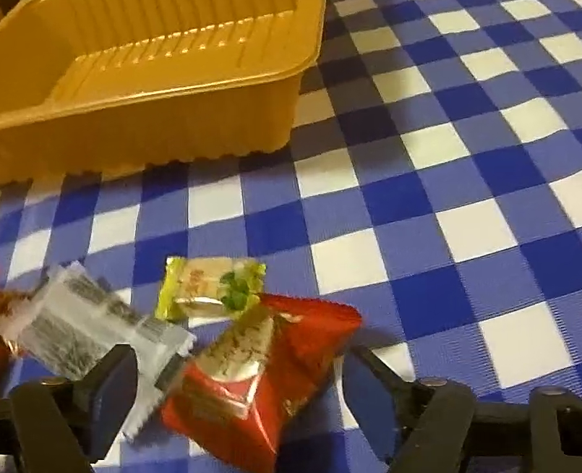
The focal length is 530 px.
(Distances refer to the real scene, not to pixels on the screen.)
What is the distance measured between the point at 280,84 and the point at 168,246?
91 millimetres

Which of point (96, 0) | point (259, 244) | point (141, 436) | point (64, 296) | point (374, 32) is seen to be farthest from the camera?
point (96, 0)

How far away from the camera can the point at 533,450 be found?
0.070 meters

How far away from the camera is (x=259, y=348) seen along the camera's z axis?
0.548 ft

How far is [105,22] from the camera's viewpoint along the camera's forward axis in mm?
401

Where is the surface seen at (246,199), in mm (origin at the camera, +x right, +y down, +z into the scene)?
(-21, -18, 259)

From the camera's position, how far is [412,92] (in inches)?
11.21

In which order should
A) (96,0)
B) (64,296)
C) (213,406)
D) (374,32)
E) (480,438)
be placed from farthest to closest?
(96,0), (374,32), (64,296), (213,406), (480,438)

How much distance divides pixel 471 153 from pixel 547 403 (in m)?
0.179

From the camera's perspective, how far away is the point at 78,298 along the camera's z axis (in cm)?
21.0

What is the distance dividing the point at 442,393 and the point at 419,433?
0.017 metres

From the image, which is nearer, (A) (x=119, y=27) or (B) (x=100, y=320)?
(B) (x=100, y=320)

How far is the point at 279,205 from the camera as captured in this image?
0.251 m

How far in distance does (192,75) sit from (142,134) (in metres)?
0.108

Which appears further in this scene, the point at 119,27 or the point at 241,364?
the point at 119,27

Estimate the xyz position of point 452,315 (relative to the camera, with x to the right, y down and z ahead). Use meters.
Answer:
(0.060, 0.029, 0.192)

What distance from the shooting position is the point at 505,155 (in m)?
0.238

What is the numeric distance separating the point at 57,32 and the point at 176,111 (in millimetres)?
252

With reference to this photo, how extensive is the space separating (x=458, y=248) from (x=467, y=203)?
0.025 meters

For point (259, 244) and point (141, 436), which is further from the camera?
point (259, 244)

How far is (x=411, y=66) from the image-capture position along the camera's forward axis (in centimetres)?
30.2

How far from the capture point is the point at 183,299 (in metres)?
0.213

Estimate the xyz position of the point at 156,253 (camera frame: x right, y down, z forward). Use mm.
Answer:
(-63, 8, 248)
